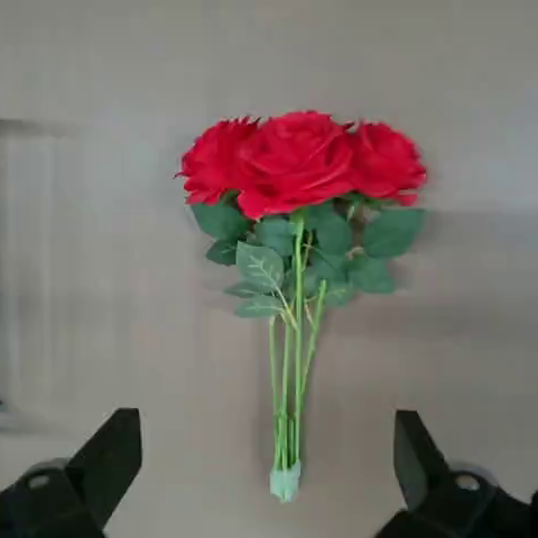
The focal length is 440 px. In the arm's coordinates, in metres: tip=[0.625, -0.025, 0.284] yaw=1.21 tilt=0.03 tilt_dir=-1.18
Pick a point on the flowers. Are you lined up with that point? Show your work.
Flowers: at (297, 163)
Spot straight below the gripper: (294, 288)
Gap right in the image ≈ 0.005 m
Gap up in the image ≈ 0.110 m
Image right, in the arm's axes = (cos(yaw), sin(yaw)) = (cos(1.21), sin(1.21)) = (0.353, 0.936)
Image up, in the arm's axes = (-sin(yaw), cos(yaw)) = (-0.936, 0.353)
Move = gap right × image right + gap up × image up = 0.005 × (0.353, 0.936) + 0.110 × (-0.936, 0.353) = (-0.101, 0.044) m
Goal = tip + move = (0.625, -0.025) + (-0.101, 0.044) = (0.524, 0.019) m
Distance to move = √((-0.101)² + 0.044²) = 0.110 m
Lined up (within 0.02 m)? 0.110 ≥ 0.02, so no
